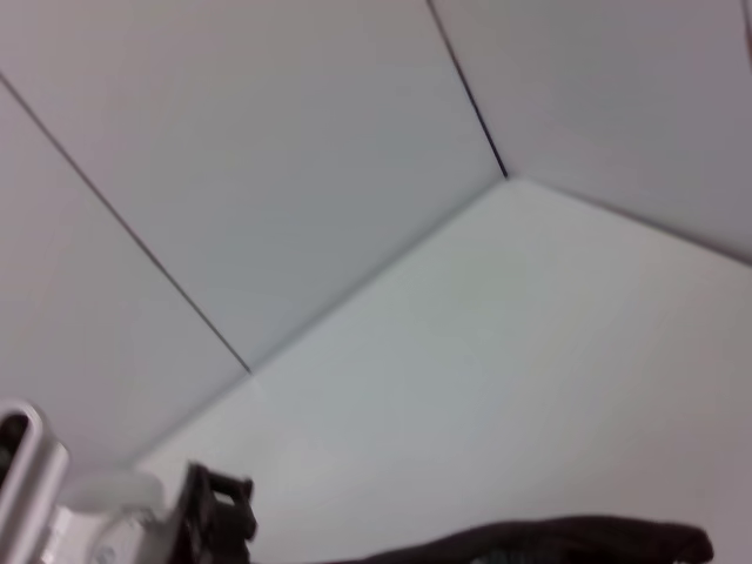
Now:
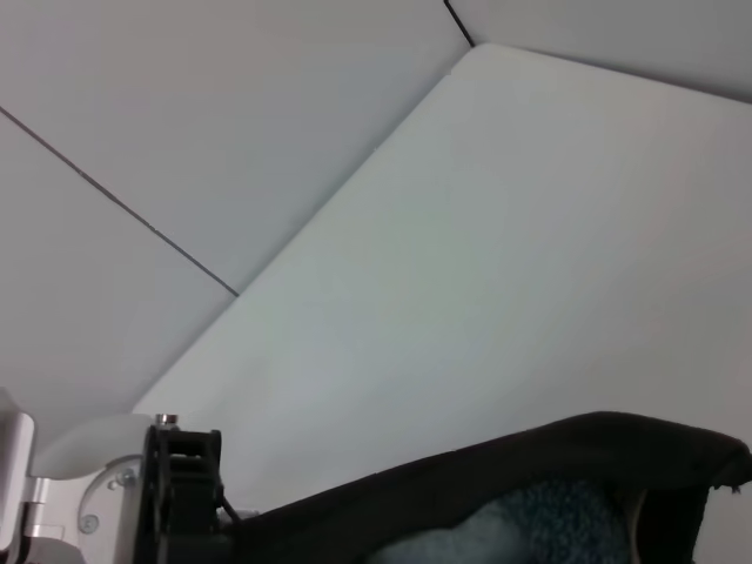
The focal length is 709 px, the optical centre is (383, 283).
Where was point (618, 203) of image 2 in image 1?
[626, 338]
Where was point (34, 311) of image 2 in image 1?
[59, 358]
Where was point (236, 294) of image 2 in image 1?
[249, 371]
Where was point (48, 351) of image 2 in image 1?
[64, 399]
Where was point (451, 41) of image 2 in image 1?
[487, 168]
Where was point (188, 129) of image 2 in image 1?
[236, 212]
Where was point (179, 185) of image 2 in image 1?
[218, 260]
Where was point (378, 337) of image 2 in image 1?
[382, 432]
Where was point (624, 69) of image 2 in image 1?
[643, 217]
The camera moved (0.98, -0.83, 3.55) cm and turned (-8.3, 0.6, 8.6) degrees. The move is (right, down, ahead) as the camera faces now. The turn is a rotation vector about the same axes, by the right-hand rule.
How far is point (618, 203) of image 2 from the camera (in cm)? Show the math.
Match in image 1: (626, 338)
Lens distortion: small
Without the rotation = (626, 338) rotated by (8.3, -0.6, -8.6) degrees = (616, 199)
Parallax in y = 199 − 203 = -4 px, too small to triangulate
Estimated depth ≈ 55.2 cm
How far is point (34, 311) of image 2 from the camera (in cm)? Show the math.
Match in image 1: (59, 358)
Lens distortion: small
Without the rotation = (59, 358) rotated by (8.3, -0.6, -8.6) degrees = (60, 303)
Parallax in x = 60 − 34 = 26 px
Pixels from centre = 60 − 383 = -323 px
Depth = (focal length × move right − pixels from centre × move ahead) ÷ parallax = (709 × 0.98 − (-323) × 3.55) ÷ 26 = (694.82 − (-1146.65)) ÷ 26 = 1841.47 ÷ 26 = 70.8 cm
